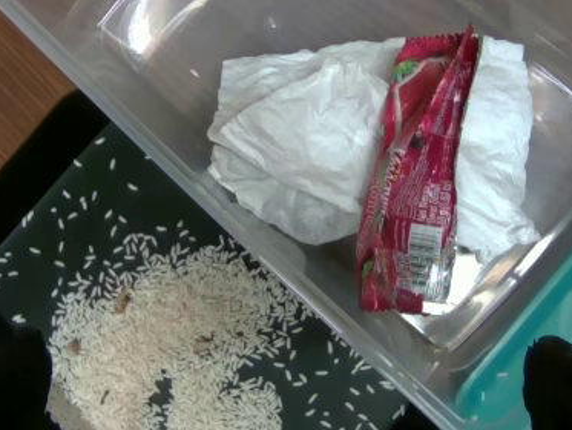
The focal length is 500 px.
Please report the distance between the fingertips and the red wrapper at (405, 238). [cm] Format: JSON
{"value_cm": 15.5}

